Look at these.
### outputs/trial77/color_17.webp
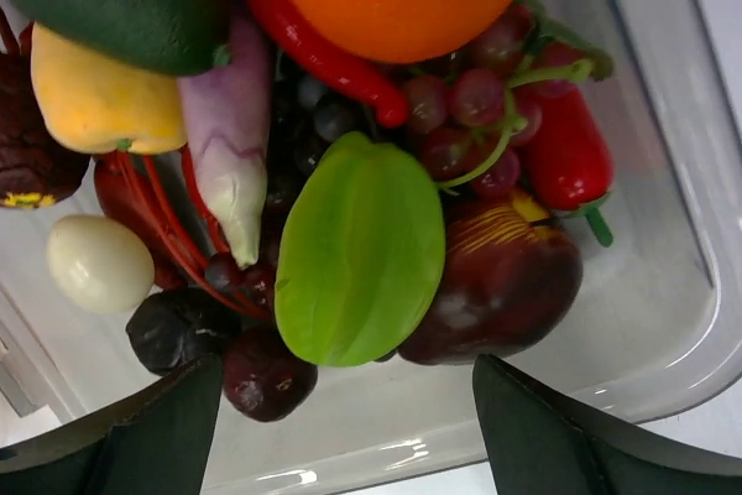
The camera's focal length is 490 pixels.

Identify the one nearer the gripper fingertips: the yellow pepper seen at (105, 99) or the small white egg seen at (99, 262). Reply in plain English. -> That would be the yellow pepper.
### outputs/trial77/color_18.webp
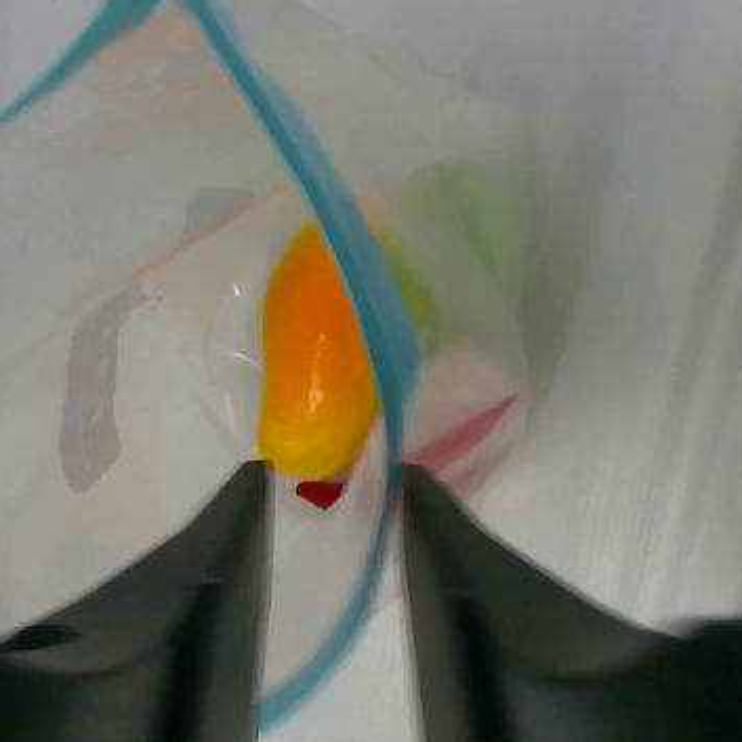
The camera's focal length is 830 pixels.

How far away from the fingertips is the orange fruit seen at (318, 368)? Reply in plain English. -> That's about 16.6cm.
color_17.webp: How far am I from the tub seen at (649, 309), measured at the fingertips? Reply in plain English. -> Something like 14.7cm.
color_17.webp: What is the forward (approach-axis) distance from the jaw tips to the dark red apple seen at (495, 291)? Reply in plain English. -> Close to 3.5cm.
